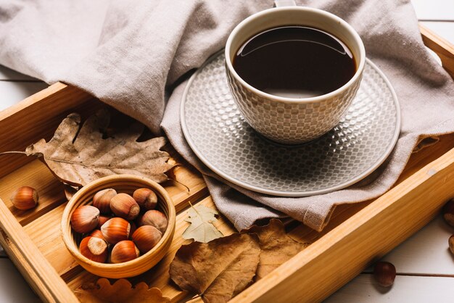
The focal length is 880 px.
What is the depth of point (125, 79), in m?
0.663
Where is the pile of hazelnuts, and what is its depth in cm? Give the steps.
Position in the image: (119, 225)
Opposite edges: (74, 230), (164, 214)
Size in pixels = sqrt((164 - 74)^2 + (230 - 214)^2) = 91 px
Physical size ≈ 6.3 cm
Depth = focal length * physical size / size in pixels = 880 * 6.3 / 91 = 60.9 cm
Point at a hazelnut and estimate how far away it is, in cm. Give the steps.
Position in the image: (125, 206)
Opposite edges: (112, 198), (138, 214)
Size in pixels = sqrt((138 - 112)^2 + (214 - 198)^2) = 31 px
Physical size ≈ 2.1 cm
Depth = focal length * physical size / size in pixels = 880 * 2.1 / 31 = 59.6 cm
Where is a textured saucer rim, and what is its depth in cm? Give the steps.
Position in the image: (291, 193)
Opposite edges: (186, 140), (393, 147)
Size in pixels = sqrt((393 - 186)^2 + (147 - 140)^2) = 207 px
Physical size ≈ 14.8 cm
Depth = focal length * physical size / size in pixels = 880 * 14.8 / 207 = 62.9 cm
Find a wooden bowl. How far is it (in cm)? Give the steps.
Position in the image: (124, 188)
Opposite edges: (64, 244), (173, 206)
Size in pixels = sqrt((173 - 64)^2 + (244 - 206)^2) = 115 px
Physical size ≈ 7.8 cm
Depth = focal length * physical size / size in pixels = 880 * 7.8 / 115 = 59.7 cm
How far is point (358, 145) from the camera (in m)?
0.648
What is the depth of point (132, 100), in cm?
66.3
